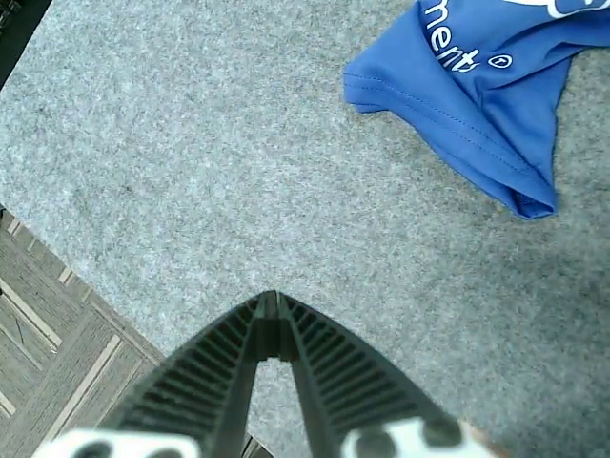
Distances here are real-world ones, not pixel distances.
Report the point-to-point distance between the spot at (58, 400) and the spot at (582, 403).
1217 mm
is the spot at (58, 400) further away than 450 mm from cam
yes
How far is the spot at (549, 155) located from the spot at (441, 42)?
88 mm
The spot at (50, 134) closer than 700 mm to the lens?
yes
So how far away from us is the spot at (441, 42) in this picture?
250 mm
depth from camera for the spot at (582, 403)
233 mm
How far away from the viewer does the spot at (92, 61) sit?
341 mm
Estimate the real-world distance between the spot at (50, 134) and the spot at (92, 61).
67 mm
